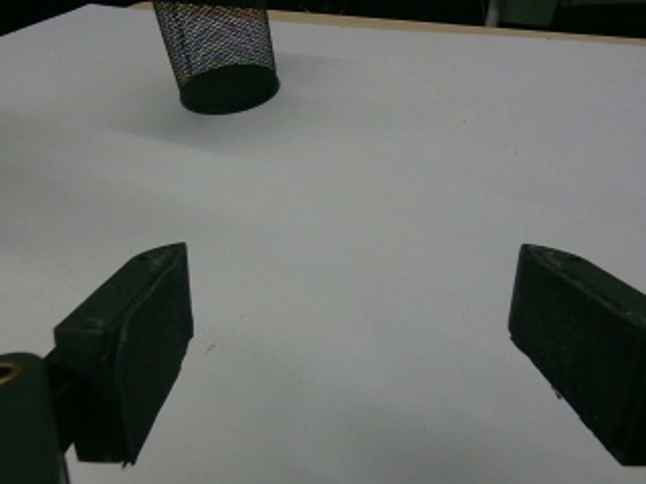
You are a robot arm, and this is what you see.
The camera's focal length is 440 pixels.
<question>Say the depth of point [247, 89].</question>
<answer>33.2 cm</answer>
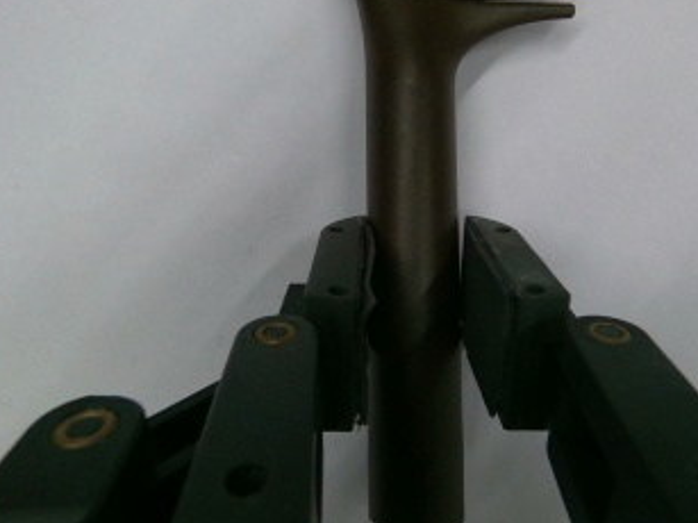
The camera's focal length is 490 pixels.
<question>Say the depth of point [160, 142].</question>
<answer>11.7 cm</answer>
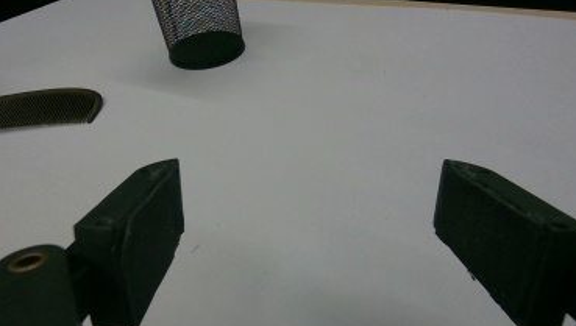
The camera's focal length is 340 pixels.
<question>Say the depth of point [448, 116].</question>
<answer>25.7 cm</answer>
